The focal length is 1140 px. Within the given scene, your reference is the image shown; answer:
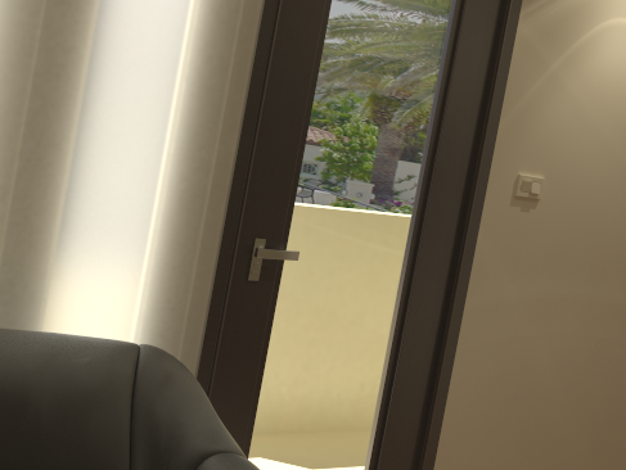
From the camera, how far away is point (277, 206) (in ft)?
11.6

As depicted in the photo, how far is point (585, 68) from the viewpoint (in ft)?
13.5

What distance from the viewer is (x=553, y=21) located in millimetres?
3967

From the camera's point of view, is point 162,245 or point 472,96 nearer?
point 162,245

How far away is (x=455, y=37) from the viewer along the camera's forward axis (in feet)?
12.4

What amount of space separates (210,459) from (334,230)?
102cm

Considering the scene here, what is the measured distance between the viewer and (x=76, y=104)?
308 centimetres

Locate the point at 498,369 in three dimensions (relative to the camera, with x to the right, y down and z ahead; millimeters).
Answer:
(675, 491, 4147)

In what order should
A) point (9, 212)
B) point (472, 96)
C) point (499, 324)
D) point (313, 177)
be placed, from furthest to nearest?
point (499, 324) → point (472, 96) → point (313, 177) → point (9, 212)

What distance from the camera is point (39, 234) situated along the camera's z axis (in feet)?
10.2

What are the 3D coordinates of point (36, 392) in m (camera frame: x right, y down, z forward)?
(-0.64, 0.36, 2.77)

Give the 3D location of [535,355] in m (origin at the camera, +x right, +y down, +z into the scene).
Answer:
(0.83, 0.45, 4.24)

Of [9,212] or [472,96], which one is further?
[472,96]

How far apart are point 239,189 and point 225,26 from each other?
0.48 m

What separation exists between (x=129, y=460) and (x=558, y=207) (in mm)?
1958

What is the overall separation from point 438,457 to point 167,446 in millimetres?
1401

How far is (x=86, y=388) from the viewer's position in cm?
286

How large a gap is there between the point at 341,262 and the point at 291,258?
0.82 feet

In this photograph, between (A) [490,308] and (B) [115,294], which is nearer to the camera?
(B) [115,294]

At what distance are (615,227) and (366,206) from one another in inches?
45.9

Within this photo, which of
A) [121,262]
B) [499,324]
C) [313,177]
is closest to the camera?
[121,262]

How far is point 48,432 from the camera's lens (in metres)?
2.77

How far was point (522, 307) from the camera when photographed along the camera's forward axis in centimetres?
415
